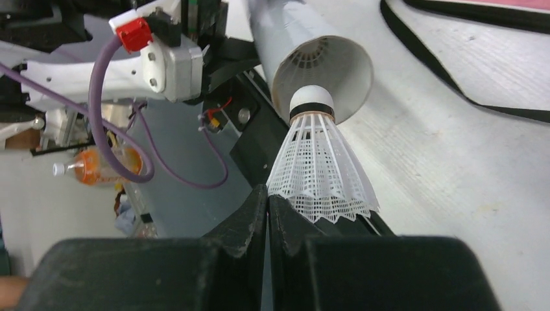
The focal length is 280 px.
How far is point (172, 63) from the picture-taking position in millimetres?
188

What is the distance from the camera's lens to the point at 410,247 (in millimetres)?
33

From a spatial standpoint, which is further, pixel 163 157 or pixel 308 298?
pixel 163 157

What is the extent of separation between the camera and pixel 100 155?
2.425 feet

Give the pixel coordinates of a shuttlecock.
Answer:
[322,168]

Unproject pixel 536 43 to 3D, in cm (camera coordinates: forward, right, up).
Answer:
(27.3, 25.8, 10.9)

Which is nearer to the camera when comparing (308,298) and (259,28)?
(308,298)

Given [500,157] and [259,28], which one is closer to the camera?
[259,28]

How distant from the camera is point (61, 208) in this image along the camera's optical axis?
2206mm

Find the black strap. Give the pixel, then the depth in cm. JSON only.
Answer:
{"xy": [432, 59], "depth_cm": 33.2}

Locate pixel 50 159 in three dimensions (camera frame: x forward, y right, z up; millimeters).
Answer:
(2312, -1846, -34)

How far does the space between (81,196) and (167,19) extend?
8.783 feet

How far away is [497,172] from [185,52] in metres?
0.328

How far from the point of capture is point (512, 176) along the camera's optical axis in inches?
11.28

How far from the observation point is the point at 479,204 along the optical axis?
305mm

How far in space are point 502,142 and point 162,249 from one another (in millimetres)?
363

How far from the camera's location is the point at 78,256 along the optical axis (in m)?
0.032

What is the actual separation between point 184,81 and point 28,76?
0.342 metres

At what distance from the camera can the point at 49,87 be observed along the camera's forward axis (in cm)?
39.9
